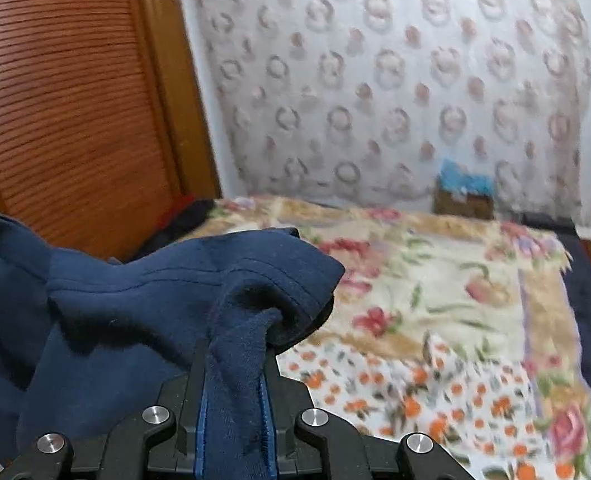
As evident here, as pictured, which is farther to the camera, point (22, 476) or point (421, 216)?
point (421, 216)

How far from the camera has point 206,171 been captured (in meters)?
2.208

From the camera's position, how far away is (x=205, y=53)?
6.405 ft

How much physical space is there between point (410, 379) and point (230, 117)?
1991mm

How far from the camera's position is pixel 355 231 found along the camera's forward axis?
1.204 meters

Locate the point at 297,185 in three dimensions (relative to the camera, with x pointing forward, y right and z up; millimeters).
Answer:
(2166, 15, 345)

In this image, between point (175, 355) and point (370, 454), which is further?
point (175, 355)

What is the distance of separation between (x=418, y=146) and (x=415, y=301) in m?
1.201

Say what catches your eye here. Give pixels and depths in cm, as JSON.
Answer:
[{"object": "slatted wooden wardrobe", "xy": [18, 85], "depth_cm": 64.4}, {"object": "bed", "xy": [453, 336], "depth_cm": 70.1}, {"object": "navy garment", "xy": [141, 302], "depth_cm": 12.6}]

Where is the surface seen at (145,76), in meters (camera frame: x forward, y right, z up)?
(1.076, -0.523, 0.615)

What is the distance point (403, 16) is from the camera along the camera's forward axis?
146.4 cm

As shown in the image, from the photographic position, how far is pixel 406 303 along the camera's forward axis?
0.827 m

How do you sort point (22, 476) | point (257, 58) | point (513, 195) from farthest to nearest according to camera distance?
1. point (257, 58)
2. point (513, 195)
3. point (22, 476)

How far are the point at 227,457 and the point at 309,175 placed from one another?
208.5 centimetres

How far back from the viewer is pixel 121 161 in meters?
1.031

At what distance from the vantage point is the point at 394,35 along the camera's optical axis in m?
1.536

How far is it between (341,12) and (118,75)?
4.086 ft

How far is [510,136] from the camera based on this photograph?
1.503 m
